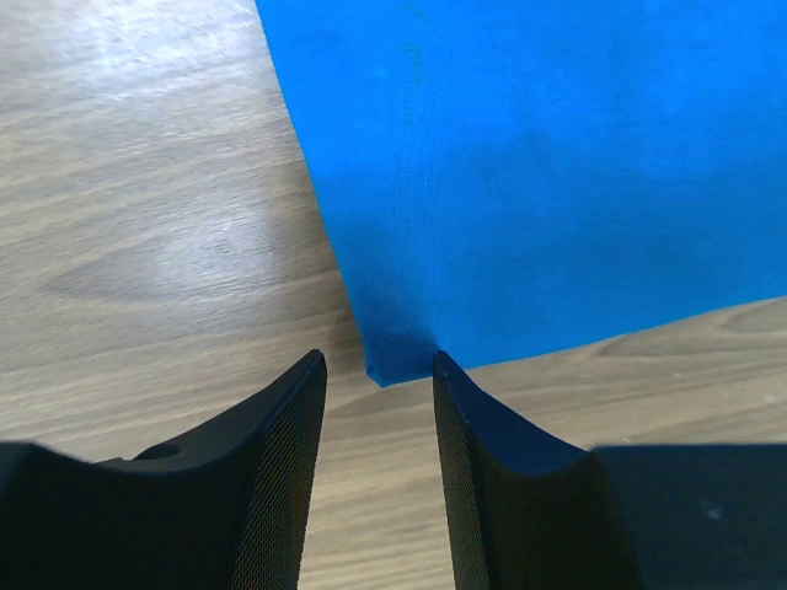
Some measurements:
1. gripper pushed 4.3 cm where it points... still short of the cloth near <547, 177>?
no
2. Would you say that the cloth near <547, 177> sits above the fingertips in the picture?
yes
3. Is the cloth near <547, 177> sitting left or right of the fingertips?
right
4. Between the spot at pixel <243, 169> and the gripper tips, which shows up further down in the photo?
the gripper tips
